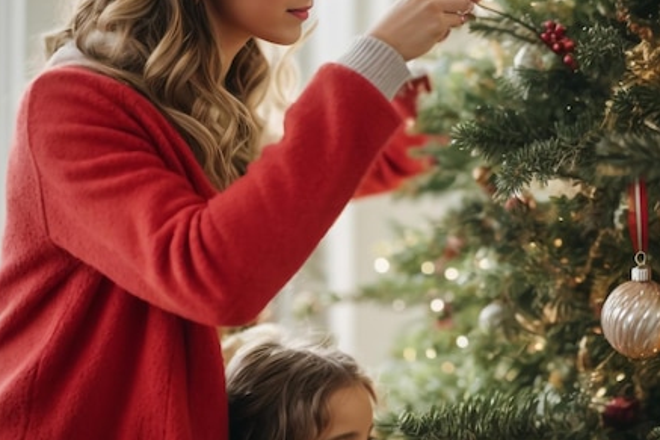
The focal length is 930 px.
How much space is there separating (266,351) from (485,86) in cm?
56

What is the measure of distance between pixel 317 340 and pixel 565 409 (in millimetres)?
425

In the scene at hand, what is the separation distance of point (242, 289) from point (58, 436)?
0.29 metres

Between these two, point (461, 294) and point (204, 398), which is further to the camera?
point (461, 294)

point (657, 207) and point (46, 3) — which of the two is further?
point (46, 3)

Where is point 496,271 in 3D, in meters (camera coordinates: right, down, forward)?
(0.25, 0.08, 1.41)

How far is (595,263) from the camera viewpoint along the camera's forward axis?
3.80 feet

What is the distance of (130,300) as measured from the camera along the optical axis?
1.09 meters

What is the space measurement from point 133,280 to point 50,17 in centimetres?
127

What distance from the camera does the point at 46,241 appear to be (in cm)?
109

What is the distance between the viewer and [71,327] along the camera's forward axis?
1.08 m

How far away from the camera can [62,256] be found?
1097 millimetres

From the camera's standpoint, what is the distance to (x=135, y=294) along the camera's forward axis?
3.38 feet

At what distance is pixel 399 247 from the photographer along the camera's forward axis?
2.20 metres

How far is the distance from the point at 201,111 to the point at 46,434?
1.40ft

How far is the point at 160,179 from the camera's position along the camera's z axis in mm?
1000

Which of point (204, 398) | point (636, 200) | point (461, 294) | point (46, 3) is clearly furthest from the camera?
point (46, 3)

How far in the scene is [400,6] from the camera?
106cm

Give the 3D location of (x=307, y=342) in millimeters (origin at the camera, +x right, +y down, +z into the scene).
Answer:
(-34, 184, 1401)

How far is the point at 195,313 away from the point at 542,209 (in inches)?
21.4

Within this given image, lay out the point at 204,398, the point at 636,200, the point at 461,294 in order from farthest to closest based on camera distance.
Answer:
the point at 461,294
the point at 204,398
the point at 636,200

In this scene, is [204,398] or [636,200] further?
[204,398]

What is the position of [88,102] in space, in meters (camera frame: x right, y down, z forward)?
(-0.27, -0.13, 1.05)
